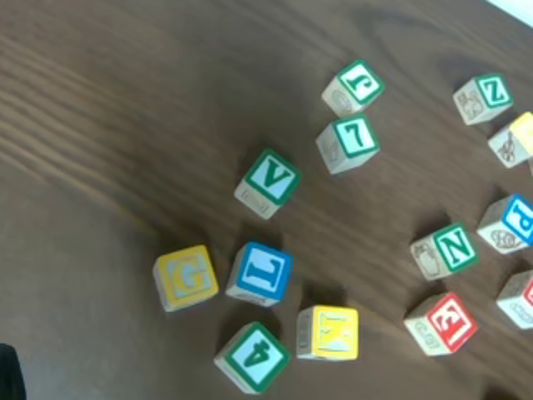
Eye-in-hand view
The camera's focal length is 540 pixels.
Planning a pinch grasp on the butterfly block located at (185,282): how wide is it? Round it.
3 cm
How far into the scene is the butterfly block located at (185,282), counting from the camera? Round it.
32 cm
